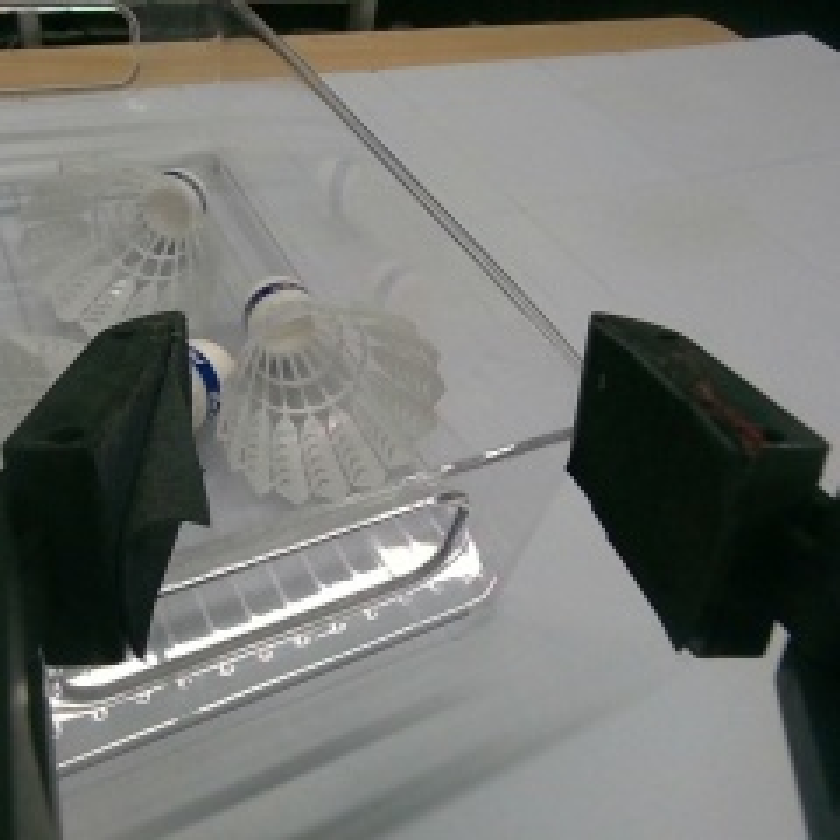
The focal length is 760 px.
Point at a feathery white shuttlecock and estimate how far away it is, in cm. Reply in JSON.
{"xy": [110, 239], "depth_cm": 27.1}
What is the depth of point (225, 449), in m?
0.227
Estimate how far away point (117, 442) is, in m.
0.080
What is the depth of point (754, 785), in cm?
18.7
